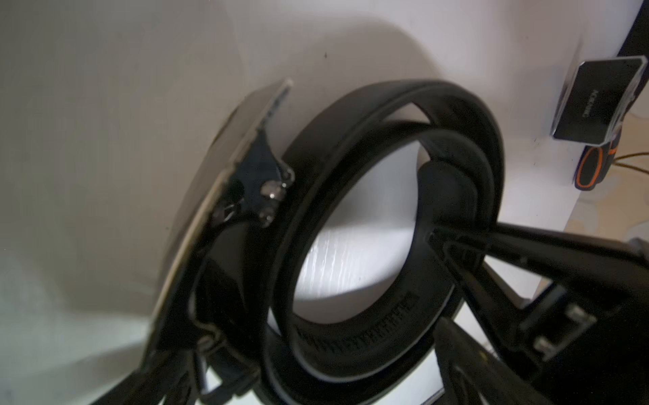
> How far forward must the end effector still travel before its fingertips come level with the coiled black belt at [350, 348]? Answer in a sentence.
Depth-wise, along the approach, the coiled black belt at [350, 348] lies in front of the fingers by 2.0 cm.
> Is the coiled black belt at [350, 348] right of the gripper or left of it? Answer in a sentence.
Aligning the TCP with the coiled black belt at [350, 348] requires a shift to the right.
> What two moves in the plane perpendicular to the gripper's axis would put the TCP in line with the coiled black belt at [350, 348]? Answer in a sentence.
The alignment correction needed for the coiled black belt at [350, 348] in the gripper frame is 1.6 cm right and 4.5 cm down.
